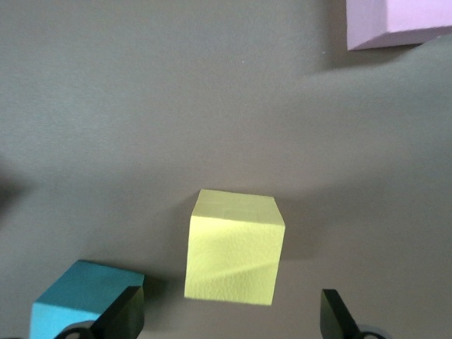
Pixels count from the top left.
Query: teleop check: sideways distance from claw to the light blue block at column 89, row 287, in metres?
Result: Measured left/right from the fingertips, the light blue block at column 89, row 287 sits 0.116 metres left.
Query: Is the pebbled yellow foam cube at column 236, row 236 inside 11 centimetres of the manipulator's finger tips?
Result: yes
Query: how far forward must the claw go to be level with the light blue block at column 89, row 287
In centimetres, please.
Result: Along where the gripper points, the separation between its tips and the light blue block at column 89, row 287 is 6.7 centimetres.
